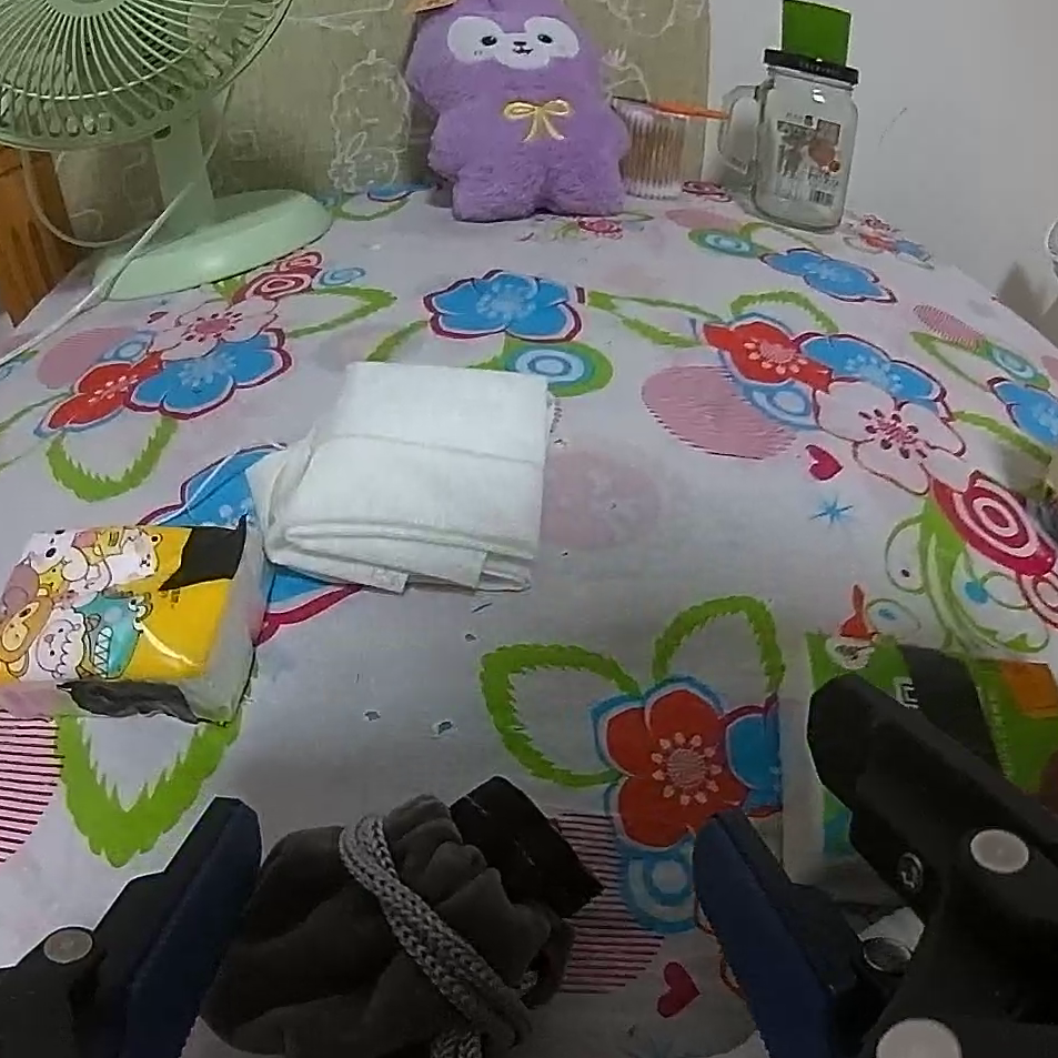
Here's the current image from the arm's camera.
Looking through the camera, the folded white towel is about 0.177 m away.
Looking through the camera, the cotton swab jar is about 0.411 m away.
Looking through the camera, the dark grey drawstring pouch is about 0.090 m away.
Looking through the camera, the yellow cartoon tissue pack is about 0.147 m away.
Looking through the camera, the purple plush is about 0.349 m away.
